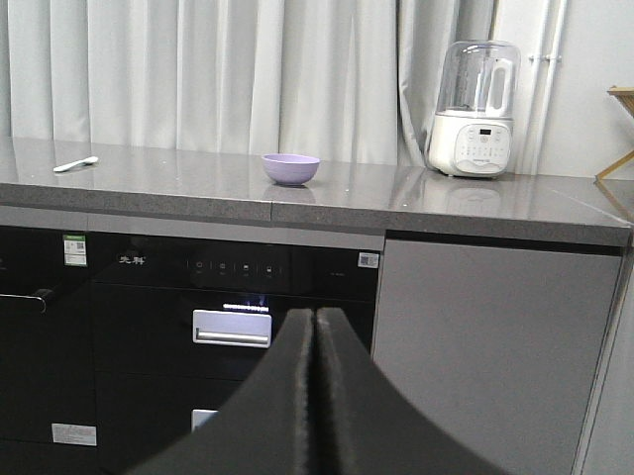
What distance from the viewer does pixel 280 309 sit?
103.4 cm

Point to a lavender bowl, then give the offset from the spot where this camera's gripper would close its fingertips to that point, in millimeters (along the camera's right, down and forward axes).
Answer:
(289, 168), offset (-60, -146, 954)

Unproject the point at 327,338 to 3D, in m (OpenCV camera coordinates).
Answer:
(0.002, 0.024, 0.100)

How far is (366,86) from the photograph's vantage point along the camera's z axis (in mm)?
1533

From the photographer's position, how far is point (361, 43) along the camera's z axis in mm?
1504

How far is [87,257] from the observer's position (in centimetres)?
101.4

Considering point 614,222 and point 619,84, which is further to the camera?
point 619,84

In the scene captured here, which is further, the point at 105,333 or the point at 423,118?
the point at 423,118

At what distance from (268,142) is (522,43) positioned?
812 mm

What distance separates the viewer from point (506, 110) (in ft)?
4.438

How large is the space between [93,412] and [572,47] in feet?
5.226

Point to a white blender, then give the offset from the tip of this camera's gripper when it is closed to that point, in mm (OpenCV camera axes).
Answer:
(473, 110), offset (432, -341, 1265)

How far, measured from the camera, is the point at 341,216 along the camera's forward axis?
959 mm

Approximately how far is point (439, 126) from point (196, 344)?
2.898 ft

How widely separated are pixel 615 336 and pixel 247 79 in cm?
118.4

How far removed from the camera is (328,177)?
1.272 metres

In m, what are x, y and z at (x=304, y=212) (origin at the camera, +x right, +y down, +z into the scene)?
(-0.025, -0.019, 0.959)

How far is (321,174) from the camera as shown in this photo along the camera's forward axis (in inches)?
51.13

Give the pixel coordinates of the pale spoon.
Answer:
(75,164)

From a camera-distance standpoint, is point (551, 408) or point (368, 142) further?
point (368, 142)
